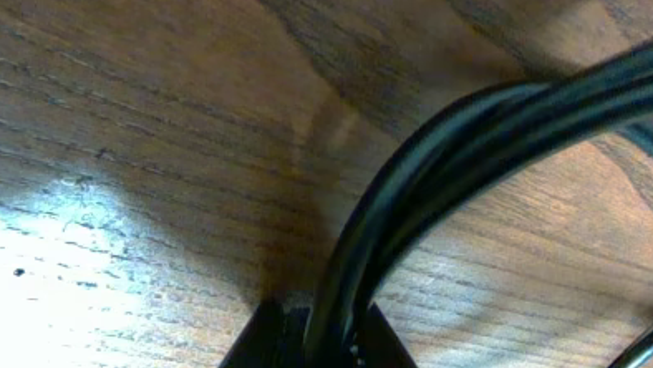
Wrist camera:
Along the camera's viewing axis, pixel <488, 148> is 0.08 m out.
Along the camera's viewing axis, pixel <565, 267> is 0.12 m out.
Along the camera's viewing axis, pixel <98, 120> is 0.06 m out.
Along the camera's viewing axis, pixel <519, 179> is 0.10 m out.
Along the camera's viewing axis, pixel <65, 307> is 0.08 m out.
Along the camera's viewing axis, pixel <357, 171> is 0.08 m out.
